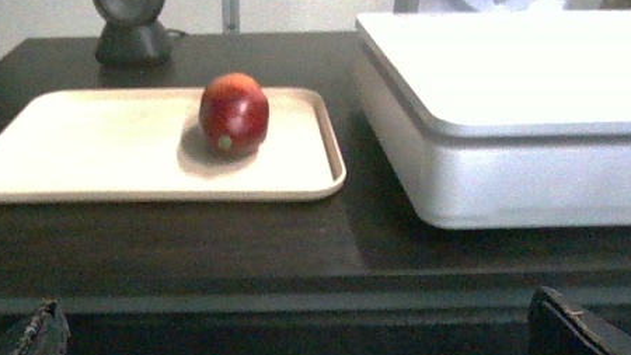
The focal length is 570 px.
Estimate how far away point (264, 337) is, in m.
0.37
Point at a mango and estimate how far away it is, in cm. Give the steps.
Pixel: (233, 114)
Edges: (199, 114), (268, 114)
Size in the image = 268 - 199 = 69 px
True size ≈ 5.8 cm
Distance = focal length × true size / size in the image = 570 × 5.8 / 69 = 47.9 cm
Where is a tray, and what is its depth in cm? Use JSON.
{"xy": [105, 149], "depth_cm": 51.3}
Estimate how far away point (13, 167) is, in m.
0.49
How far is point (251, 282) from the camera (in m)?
0.35
